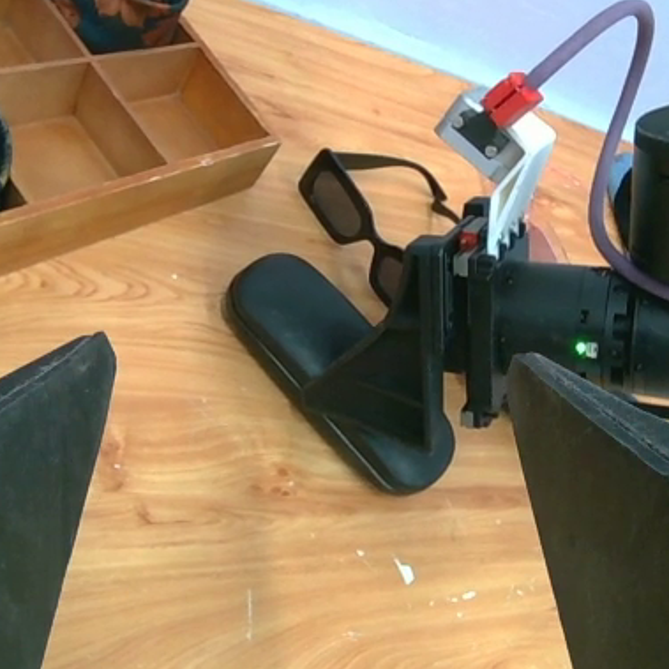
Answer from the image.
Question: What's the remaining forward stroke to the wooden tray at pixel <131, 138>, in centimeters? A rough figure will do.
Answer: roughly 23 cm

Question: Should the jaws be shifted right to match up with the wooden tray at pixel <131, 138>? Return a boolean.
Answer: false

